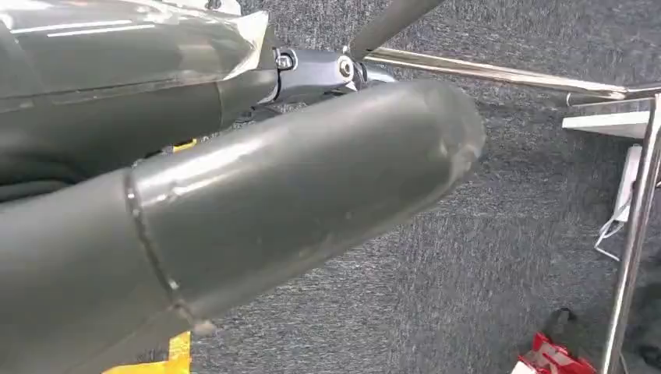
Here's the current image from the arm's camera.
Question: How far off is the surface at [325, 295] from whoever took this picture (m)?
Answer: 0.556 m.

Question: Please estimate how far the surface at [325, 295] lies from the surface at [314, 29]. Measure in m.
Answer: 0.410 m.

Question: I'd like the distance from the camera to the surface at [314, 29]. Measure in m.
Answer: 0.461 m.

